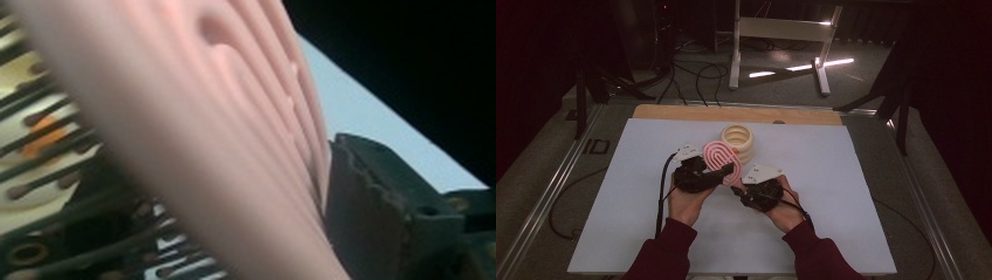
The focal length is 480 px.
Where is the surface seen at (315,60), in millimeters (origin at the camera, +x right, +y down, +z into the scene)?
(74, -89, 562)

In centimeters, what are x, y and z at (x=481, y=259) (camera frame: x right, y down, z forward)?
(3.4, 1.8, 7.4)

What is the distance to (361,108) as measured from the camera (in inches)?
20.62

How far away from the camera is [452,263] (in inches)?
3.21

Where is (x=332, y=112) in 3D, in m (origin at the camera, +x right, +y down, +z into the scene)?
(0.082, -0.027, 0.491)

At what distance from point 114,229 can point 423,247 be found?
0.167ft

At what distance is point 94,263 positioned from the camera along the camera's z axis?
7.0 cm

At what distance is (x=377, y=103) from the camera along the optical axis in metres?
0.54

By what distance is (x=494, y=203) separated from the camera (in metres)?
0.15

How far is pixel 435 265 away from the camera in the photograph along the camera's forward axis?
0.274 feet

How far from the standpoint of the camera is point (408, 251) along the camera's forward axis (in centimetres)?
8.2

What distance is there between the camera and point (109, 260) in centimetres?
7.3

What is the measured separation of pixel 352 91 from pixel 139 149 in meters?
0.51

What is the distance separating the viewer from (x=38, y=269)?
0.206 ft
